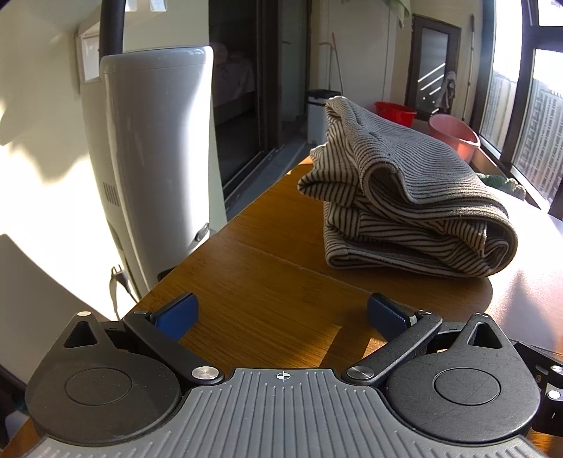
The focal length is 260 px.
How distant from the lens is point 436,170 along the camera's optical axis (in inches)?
6.10

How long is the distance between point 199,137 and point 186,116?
2.7 centimetres

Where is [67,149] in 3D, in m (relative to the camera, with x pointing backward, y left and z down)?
(-0.277, 0.317, -0.125)

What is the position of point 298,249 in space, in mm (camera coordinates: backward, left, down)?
(-179, -11, 11)

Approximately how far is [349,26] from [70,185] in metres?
2.180

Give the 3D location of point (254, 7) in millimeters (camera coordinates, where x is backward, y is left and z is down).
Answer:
(-1005, 143, -1194)

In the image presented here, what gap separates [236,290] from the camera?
150 millimetres

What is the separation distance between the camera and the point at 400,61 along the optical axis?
5.461ft

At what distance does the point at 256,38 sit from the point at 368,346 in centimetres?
146.1

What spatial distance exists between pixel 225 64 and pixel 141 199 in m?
1.934

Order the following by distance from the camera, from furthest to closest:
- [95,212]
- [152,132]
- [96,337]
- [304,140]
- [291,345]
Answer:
[304,140], [95,212], [152,132], [291,345], [96,337]

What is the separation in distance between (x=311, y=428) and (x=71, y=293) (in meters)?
0.439

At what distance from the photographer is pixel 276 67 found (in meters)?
1.219

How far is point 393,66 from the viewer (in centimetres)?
170.5

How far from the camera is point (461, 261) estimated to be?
0.144 meters

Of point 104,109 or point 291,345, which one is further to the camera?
point 104,109

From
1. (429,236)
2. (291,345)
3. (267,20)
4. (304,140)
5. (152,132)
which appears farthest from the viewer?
(304,140)

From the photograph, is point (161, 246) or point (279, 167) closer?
point (161, 246)

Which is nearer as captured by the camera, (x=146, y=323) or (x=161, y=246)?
(x=146, y=323)

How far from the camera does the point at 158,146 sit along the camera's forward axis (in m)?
0.186

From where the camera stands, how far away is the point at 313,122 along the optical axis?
169.2cm

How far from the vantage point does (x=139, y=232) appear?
230 mm

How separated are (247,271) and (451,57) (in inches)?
95.62
